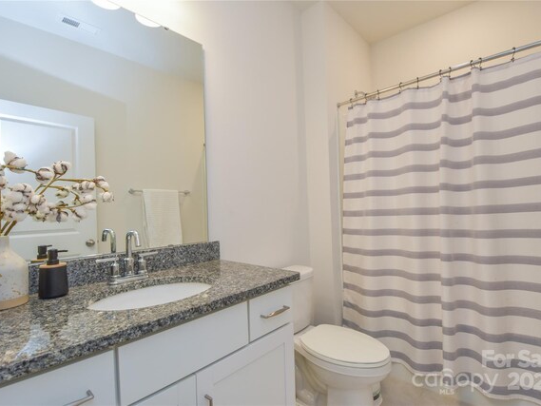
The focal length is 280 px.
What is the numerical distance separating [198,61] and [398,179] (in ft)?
4.40

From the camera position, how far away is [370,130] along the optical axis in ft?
6.00

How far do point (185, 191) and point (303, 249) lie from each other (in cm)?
99

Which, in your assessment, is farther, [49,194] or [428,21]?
[428,21]

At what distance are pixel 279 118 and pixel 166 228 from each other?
3.46 ft

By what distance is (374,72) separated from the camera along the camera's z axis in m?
2.53

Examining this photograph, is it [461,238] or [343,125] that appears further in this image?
[343,125]

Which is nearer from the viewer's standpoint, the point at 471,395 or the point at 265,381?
the point at 265,381

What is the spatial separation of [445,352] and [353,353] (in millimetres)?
563

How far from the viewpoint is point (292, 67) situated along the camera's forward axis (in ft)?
6.57

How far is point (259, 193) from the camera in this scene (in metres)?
1.72

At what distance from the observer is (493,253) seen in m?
1.36

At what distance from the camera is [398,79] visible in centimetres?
239

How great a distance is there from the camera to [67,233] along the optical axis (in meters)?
1.04

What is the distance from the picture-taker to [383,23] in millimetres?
2233

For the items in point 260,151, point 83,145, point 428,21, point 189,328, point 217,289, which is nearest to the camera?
point 189,328

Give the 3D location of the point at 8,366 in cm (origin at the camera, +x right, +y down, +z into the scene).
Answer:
(-45, 28, 48)

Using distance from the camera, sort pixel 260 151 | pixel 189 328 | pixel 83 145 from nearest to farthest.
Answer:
pixel 189 328 → pixel 83 145 → pixel 260 151

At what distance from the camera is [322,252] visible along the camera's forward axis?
196 cm

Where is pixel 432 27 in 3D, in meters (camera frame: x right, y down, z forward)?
(1.31, -1.42, 2.21)

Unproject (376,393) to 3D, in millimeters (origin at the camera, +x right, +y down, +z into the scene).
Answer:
(590, 1062, 1532)

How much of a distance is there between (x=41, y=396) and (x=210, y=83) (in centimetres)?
140

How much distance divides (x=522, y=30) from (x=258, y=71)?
183 cm
